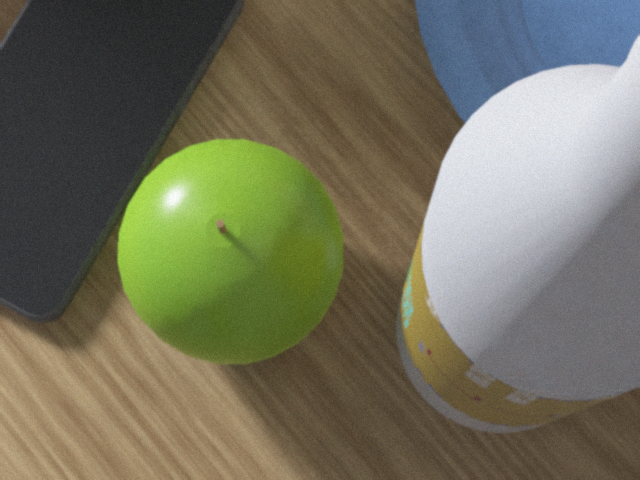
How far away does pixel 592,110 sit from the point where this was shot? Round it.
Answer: 23 cm
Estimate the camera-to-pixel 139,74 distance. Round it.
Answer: 50 cm
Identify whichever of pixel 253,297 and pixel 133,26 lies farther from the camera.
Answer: pixel 133,26
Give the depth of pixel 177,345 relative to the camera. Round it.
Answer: 44 cm
